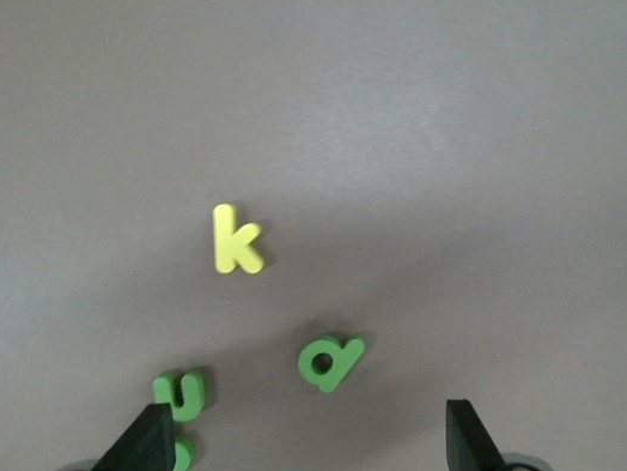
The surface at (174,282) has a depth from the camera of 24 centimeters.
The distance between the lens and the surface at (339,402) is 24 centimeters.
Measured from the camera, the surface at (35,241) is 24 centimeters away.
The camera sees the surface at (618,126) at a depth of 21 centimeters.
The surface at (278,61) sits 22 centimeters from the camera.
